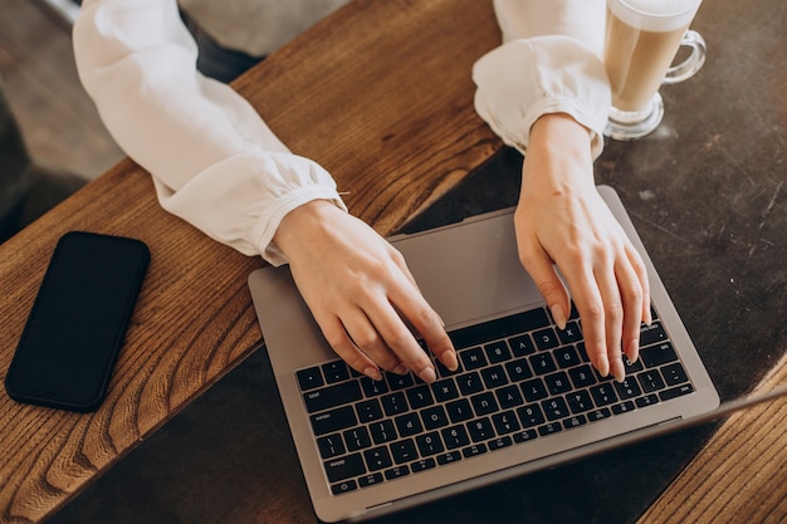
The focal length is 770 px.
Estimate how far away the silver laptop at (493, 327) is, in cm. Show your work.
Edges: (280, 401), (665, 289)
Physical size across the line of sight ~ 34.0 cm
Size in pixels = sqrt((665 - 280)**2 + (401 - 289)**2) = 401 px
Distance = focal length * physical size / size in pixels = 770 * 34.0 / 401 = 65.3 cm
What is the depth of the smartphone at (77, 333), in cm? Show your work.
Edges: (107, 234), (49, 407)
Physical size across the line of sight ~ 16.1 cm
Size in pixels = sqrt((107 - 49)**2 + (407 - 234)**2) = 182 px
Distance = focal length * physical size / size in pixels = 770 * 16.1 / 182 = 68.1 cm
